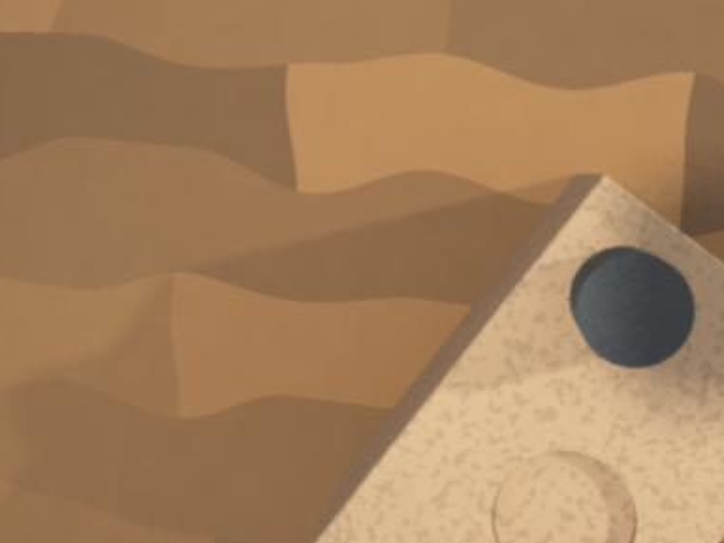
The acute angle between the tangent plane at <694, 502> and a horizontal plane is 0 deg.
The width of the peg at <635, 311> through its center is 2.2 centimetres.
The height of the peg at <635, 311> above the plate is 2.0 centimetres.
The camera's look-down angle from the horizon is 81 deg.
